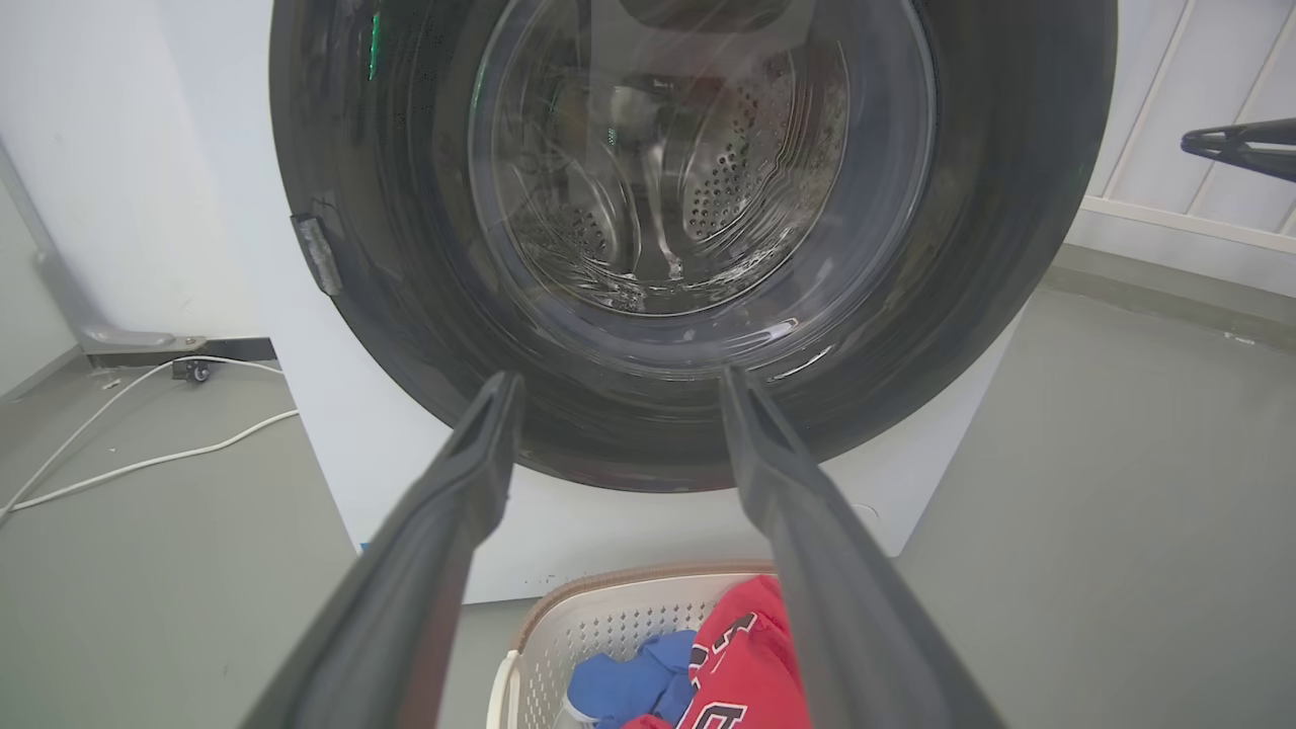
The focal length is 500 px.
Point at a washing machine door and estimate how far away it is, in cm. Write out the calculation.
Pixel: (405, 304)
Edge pixels: (301, 246), (1058, 246)
Apparent size = 1058 - 301 = 757 px
Real size: about 48.8 cm
Depth = focal length * real size / apparent size = 500 * 48.8 / 757 = 32.2 cm
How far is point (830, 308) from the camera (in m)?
0.404
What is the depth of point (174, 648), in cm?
52.2
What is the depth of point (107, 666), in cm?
49.7
